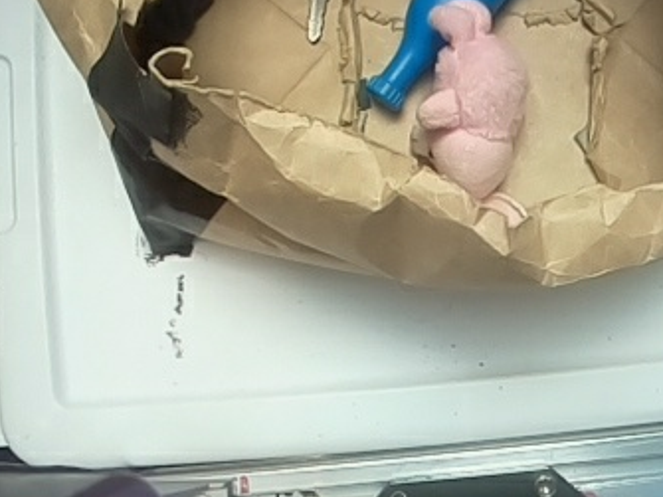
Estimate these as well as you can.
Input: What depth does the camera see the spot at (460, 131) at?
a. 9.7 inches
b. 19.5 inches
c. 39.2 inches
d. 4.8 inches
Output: a.
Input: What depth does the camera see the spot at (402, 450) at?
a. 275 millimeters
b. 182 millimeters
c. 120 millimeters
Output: a.
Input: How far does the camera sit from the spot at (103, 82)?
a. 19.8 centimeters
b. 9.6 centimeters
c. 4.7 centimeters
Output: a.
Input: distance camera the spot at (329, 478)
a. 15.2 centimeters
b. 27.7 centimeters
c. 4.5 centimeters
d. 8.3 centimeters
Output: b.
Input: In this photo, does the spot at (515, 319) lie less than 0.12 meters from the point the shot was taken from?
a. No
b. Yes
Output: a.
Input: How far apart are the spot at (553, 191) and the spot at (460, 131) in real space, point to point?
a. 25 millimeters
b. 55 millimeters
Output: b.
